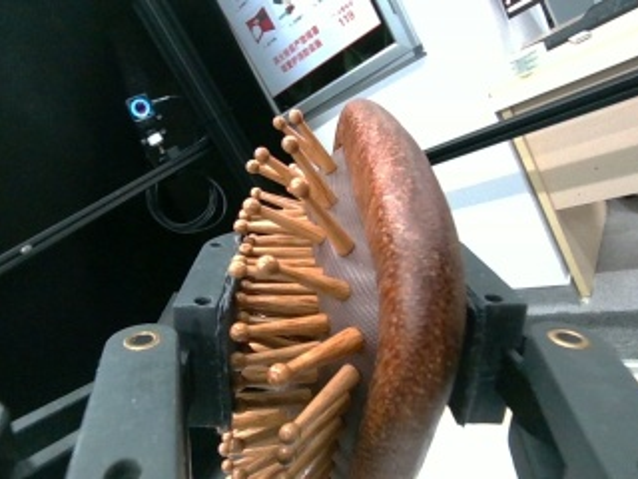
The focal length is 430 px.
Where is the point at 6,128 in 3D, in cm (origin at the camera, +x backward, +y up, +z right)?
(-106.6, 28.7, -80.9)

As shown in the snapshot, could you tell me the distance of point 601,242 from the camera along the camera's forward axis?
1.60 metres

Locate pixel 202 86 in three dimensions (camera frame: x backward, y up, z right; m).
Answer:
(-1.349, 0.483, -0.371)

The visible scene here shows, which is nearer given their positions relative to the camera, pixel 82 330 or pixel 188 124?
pixel 82 330

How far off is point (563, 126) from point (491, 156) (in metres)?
0.19

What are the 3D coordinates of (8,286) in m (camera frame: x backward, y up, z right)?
(-1.034, -0.118, -0.779)

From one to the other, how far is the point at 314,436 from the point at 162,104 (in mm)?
1439

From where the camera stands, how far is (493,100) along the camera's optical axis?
1219 mm

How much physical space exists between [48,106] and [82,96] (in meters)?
0.10

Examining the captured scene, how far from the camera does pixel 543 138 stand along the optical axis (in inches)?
48.86

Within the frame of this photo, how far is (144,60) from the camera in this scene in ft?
4.33

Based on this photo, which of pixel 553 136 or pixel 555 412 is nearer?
pixel 555 412

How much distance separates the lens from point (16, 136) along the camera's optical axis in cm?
108.2

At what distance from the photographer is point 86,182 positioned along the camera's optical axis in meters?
1.20

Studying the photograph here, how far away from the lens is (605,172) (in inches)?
47.96

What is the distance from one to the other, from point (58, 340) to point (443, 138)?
124.1 cm

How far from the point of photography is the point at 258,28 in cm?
143.5

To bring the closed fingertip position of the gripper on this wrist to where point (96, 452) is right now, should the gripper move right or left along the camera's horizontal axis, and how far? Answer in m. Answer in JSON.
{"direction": "left", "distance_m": 0.030}

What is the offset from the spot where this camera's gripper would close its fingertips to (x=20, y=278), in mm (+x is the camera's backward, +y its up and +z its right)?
(-944, -93, -764)

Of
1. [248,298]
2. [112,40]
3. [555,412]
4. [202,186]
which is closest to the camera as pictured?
[555,412]

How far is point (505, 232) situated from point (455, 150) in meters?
0.50

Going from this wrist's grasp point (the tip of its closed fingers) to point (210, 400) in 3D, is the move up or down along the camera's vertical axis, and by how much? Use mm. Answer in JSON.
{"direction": "down", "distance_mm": 25}

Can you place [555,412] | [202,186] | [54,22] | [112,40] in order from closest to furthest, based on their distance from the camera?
[555,412]
[54,22]
[112,40]
[202,186]

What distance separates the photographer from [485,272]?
0.311 ft

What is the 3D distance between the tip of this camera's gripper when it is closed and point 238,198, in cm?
142.2

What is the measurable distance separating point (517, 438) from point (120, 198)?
4.222 feet
